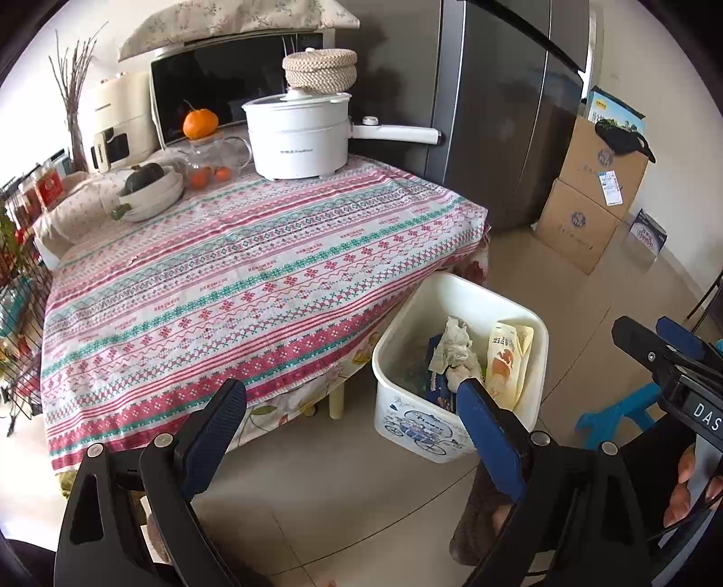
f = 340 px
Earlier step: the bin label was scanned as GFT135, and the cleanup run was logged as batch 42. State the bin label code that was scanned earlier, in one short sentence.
The scanned bin label code was GFT135.
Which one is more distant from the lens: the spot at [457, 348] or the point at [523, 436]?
The spot at [457, 348]
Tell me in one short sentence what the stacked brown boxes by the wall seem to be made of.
They seem to be made of cardboard.
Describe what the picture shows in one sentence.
A gripper's black jaws are in front of a table with a patterned cloth and a white pot on it, with an open bin holding some trash on the tiled floor nearby.
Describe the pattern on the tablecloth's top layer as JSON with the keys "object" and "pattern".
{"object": "tablecloth", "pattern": "stripes with rows of small motifs"}
